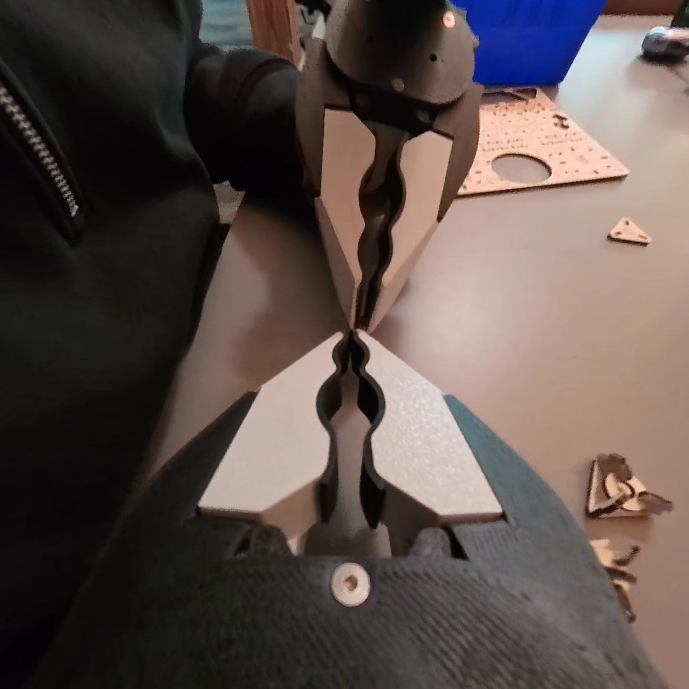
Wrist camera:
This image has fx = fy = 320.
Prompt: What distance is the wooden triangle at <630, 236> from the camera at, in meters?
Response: It's 0.248 m away.

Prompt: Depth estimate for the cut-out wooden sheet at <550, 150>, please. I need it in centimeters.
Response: Maybe 31.8 cm.

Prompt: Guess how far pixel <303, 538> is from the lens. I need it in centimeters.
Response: 14.2 cm from the camera.

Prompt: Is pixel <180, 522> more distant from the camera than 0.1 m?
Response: No.

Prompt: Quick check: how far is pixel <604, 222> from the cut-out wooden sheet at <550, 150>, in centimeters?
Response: It comes to 10.5 cm.

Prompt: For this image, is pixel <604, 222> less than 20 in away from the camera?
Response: Yes.

